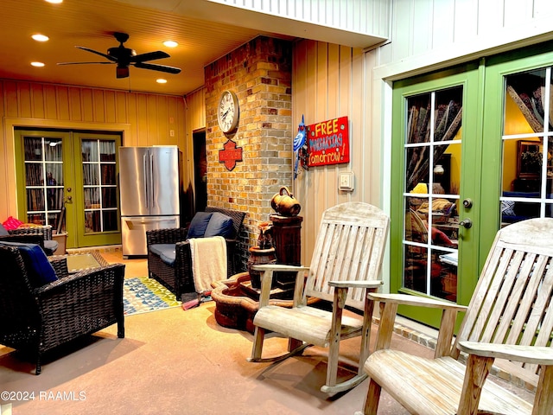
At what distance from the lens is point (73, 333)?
8.64ft

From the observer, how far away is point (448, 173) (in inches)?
110

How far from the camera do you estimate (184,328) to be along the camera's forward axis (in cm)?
319

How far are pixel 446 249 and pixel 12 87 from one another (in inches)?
251

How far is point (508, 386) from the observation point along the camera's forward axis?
2.27 meters

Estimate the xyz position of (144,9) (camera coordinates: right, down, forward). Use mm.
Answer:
(-1173, -1758, 3594)

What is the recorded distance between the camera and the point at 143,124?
276 inches

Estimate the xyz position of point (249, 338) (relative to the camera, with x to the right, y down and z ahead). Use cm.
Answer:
(-20, 97, 298)

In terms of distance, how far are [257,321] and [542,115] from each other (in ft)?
6.60

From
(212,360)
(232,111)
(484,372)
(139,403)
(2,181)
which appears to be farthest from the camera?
(2,181)

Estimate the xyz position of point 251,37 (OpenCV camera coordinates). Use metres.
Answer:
(-0.27, -1.82, 4.32)

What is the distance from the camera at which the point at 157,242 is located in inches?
190

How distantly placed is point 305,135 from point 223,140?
1.36 meters

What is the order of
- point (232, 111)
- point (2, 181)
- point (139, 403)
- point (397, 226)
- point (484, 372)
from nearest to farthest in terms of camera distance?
1. point (484, 372)
2. point (139, 403)
3. point (397, 226)
4. point (232, 111)
5. point (2, 181)

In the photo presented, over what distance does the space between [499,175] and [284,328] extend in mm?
1588

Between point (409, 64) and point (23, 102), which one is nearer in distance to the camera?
point (409, 64)

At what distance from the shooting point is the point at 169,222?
20.0 ft

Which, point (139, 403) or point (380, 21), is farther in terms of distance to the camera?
point (380, 21)

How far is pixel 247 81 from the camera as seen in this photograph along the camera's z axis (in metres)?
4.48

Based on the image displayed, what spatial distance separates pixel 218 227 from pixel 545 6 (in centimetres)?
325

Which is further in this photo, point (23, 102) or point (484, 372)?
point (23, 102)

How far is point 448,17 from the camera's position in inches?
104

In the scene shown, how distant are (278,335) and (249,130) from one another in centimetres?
232
